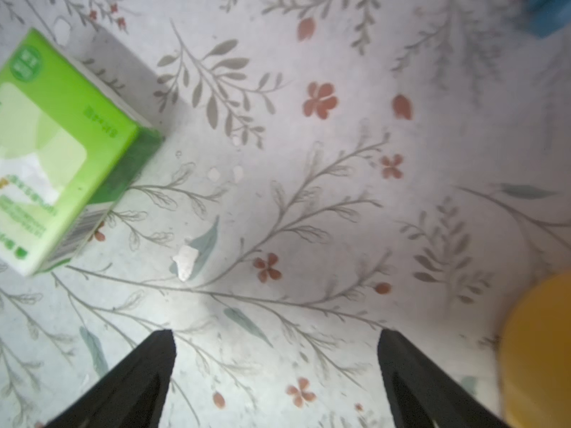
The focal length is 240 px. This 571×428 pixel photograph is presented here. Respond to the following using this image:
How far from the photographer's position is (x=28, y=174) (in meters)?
0.086

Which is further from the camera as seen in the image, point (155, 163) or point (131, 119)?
point (155, 163)

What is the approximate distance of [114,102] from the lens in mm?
88

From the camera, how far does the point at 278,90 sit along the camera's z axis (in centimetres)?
11.4

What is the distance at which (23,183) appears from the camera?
8.6cm

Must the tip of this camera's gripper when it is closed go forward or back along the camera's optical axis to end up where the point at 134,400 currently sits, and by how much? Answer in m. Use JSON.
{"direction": "back", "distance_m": 0.021}

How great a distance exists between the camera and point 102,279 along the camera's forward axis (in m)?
0.117

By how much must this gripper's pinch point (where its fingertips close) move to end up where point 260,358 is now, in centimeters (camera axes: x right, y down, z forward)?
(-1.0, 2.0, 2.7)

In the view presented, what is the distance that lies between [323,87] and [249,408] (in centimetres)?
15.5

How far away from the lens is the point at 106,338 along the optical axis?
0.119 m

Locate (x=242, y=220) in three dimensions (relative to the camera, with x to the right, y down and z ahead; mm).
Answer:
(-22, 3, 118)

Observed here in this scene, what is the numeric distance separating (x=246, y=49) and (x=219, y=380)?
154mm

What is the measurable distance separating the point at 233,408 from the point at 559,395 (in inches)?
5.31

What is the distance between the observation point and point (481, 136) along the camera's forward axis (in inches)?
4.70

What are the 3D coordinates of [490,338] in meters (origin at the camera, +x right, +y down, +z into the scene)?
(0.103, 0.058, 0.126)

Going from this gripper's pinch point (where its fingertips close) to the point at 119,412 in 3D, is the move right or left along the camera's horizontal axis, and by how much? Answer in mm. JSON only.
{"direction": "left", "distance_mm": 44}

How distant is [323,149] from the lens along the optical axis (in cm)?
11.7

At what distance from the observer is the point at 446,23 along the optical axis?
4.53 inches

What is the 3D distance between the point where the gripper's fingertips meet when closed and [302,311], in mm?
29

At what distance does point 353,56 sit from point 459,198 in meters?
0.082

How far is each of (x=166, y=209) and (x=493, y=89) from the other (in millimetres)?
167

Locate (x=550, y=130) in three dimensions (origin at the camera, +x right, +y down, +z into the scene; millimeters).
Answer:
(128, -38, 120)

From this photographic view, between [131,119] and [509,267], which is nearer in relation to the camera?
[131,119]

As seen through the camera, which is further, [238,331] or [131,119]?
[238,331]

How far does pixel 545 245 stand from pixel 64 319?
243 millimetres
